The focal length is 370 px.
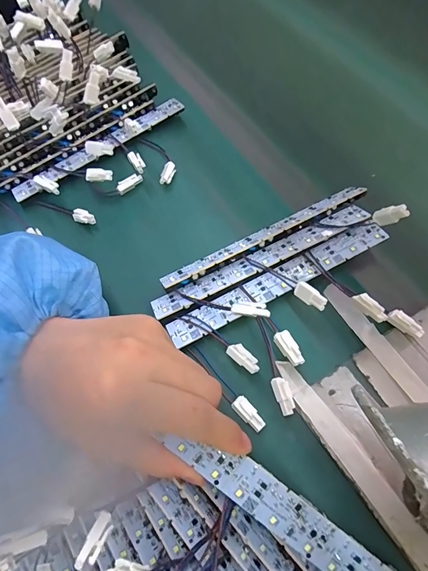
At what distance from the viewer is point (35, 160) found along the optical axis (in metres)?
0.373

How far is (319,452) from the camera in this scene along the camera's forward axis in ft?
0.821

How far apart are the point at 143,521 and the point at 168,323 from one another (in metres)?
0.132

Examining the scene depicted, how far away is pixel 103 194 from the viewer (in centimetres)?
35.7

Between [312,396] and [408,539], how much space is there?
0.096 meters

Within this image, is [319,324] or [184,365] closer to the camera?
[184,365]

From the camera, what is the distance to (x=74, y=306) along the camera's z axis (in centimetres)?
25.3

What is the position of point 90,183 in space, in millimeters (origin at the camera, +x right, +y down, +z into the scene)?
(-117, -96, 353)

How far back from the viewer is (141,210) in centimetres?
35.8

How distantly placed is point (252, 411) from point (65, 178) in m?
0.281

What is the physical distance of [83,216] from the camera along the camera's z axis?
0.339m

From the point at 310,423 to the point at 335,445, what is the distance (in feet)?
0.067

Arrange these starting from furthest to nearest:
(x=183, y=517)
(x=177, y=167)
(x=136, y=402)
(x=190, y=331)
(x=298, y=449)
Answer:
(x=177, y=167) → (x=190, y=331) → (x=298, y=449) → (x=183, y=517) → (x=136, y=402)

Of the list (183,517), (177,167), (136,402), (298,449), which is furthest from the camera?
(177,167)

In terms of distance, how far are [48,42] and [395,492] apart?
1.581 feet

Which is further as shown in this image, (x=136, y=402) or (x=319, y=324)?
(x=319, y=324)

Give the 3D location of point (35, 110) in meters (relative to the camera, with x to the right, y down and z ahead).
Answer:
(-0.179, -0.175, 0.372)

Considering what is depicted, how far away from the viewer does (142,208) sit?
35.9cm

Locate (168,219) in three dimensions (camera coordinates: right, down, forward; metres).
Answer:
(-0.044, -0.063, 0.357)

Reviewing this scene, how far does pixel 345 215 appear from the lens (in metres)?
0.316

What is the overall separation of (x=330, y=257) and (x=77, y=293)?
0.195m

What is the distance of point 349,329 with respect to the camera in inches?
11.25

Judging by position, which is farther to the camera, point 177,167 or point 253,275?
point 177,167
